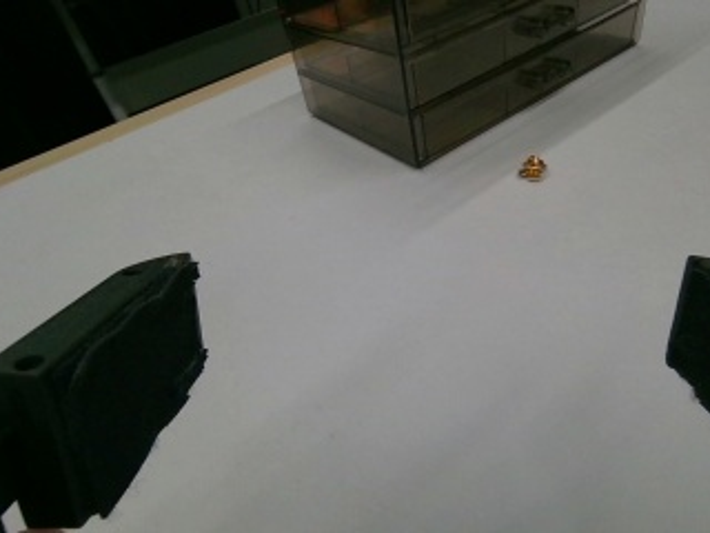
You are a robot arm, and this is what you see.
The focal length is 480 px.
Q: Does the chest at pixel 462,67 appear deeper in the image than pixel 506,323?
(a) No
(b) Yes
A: b
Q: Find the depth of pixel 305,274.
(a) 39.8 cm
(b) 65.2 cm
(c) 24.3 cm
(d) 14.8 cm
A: c
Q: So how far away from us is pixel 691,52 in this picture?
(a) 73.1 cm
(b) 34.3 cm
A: b
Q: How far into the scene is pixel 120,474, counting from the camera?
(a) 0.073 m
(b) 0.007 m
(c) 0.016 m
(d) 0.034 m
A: a
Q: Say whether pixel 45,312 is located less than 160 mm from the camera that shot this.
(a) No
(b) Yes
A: a
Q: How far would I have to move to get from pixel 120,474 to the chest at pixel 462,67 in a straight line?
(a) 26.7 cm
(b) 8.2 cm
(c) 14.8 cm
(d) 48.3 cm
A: a
